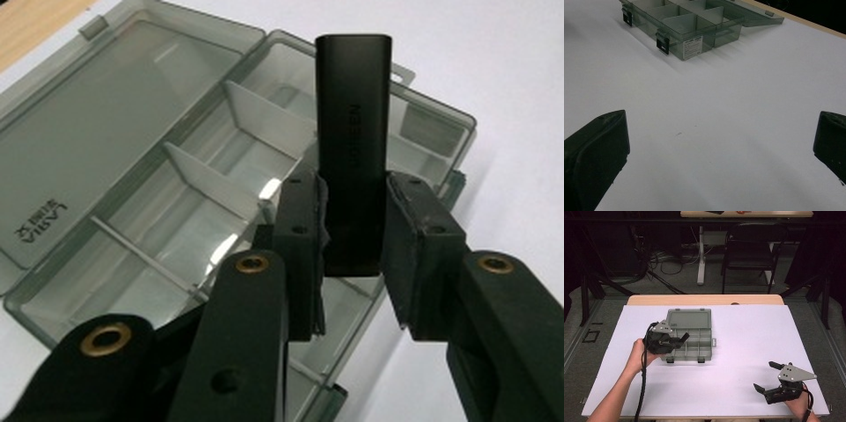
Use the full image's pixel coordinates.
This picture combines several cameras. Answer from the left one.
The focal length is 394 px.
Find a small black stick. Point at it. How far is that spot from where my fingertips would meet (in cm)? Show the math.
Where the fingertips would meet: at (360, 227), depth ≈ 11.2 cm
Small black stick: at (354, 130), depth ≈ 9.9 cm
Ahead = object depth - fingertip depth = 9.9 - 11.2 = -1.3 cm
Right of the fingertips ≈ -0.3 cm
Down from the fingertips ≈ -2.5 cm
Distance = sqrt(ahead^2 + right^2 + down^2) = sqrt((-1.3)^2 + (-0.3)^2 + (-2.5)^2) = 2.8 cm
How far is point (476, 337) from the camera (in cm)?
6.8
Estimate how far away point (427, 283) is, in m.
0.080
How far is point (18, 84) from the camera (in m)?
0.256
